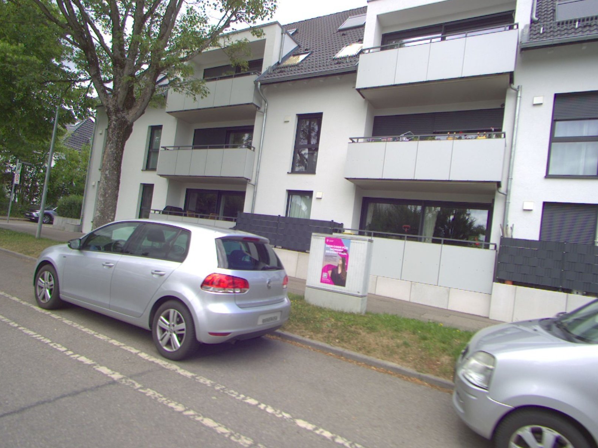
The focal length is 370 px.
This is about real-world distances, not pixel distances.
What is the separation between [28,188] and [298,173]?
2715cm

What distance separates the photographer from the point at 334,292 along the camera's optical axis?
674 centimetres

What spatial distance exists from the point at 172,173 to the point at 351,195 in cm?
832

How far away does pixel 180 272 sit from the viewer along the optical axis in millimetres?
3981

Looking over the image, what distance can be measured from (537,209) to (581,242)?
4.15ft

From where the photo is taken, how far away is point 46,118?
15608 millimetres

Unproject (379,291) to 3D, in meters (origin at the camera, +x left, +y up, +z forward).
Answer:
(-2.36, -1.92, 10.84)

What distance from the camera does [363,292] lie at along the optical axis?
21.5ft

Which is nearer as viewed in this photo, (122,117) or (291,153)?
(122,117)

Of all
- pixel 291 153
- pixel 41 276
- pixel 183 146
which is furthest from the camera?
pixel 183 146

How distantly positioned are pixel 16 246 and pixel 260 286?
33.6 ft

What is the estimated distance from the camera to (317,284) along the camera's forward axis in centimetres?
692

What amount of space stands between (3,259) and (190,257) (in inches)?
315

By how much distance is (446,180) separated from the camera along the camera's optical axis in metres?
10.4

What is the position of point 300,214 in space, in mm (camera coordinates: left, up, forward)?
(-36, 352, 13919)

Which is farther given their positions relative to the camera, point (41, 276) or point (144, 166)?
point (144, 166)

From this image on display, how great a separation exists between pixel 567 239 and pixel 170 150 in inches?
610

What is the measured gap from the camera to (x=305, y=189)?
1350cm

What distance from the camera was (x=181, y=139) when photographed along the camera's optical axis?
17639 mm

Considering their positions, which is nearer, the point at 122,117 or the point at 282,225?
the point at 122,117

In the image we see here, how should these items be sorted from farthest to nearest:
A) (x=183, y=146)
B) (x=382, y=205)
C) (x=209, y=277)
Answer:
1. (x=183, y=146)
2. (x=382, y=205)
3. (x=209, y=277)

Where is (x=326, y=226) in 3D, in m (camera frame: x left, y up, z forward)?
(-0.87, -0.07, 11.87)

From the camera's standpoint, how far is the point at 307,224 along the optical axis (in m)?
12.2
